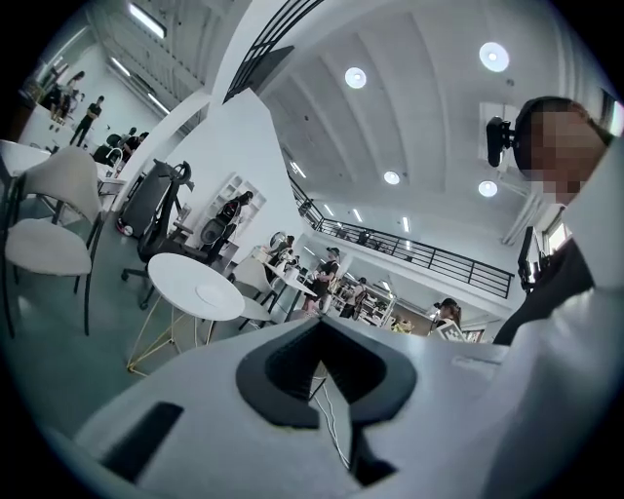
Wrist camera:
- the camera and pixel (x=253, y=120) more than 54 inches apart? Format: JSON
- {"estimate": true}
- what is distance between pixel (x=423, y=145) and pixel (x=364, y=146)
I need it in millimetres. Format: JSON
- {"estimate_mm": 2131}
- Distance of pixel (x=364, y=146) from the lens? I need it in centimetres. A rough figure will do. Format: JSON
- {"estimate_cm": 479}
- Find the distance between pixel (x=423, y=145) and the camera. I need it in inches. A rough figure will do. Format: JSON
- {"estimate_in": 137}
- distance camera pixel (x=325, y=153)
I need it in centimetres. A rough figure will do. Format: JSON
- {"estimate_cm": 592}
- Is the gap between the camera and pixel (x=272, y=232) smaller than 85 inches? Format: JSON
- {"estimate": false}
